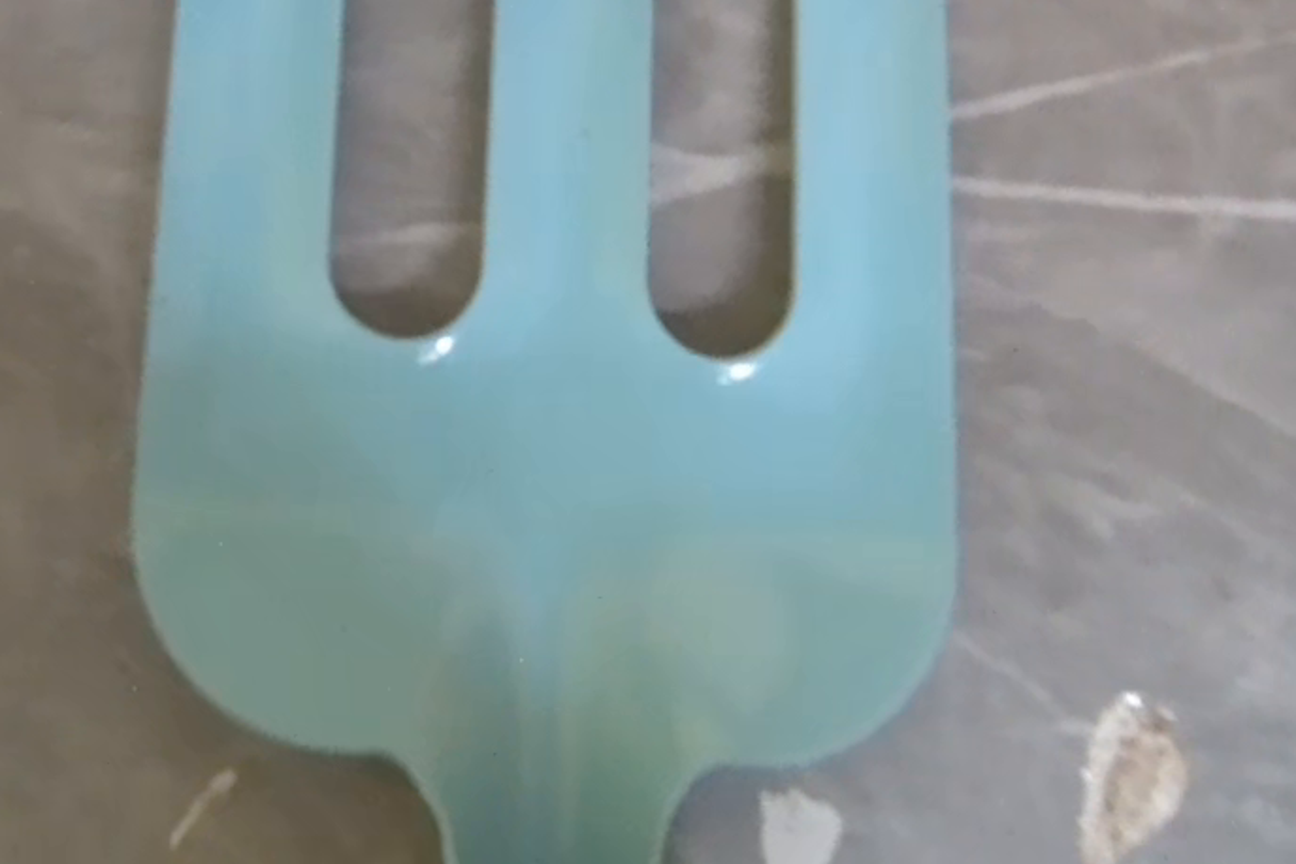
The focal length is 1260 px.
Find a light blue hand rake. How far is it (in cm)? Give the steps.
Position in the image: (537, 554)
Opposite edges: (141, 403), (954, 491)
Span in pixels = √((954 − 141)² + (491 − 403)²) = 818 px
Real span ≈ 6.7 cm
Depth = focal length × real span / span in pixels = 1260 × 6.7 / 818 = 10.3 cm
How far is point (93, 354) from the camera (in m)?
0.103
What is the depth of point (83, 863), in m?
0.099
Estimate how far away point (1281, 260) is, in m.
0.114
